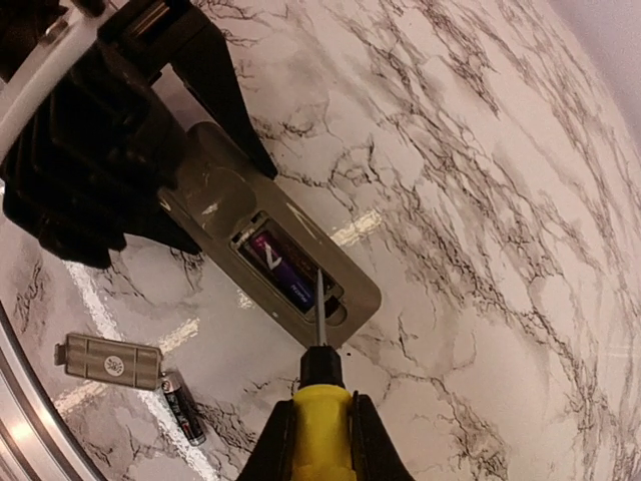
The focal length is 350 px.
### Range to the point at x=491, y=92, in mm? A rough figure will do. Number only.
262

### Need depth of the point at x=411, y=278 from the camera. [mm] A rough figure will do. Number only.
208

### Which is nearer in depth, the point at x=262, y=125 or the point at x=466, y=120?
point at x=262, y=125

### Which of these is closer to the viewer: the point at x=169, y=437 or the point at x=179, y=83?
point at x=169, y=437

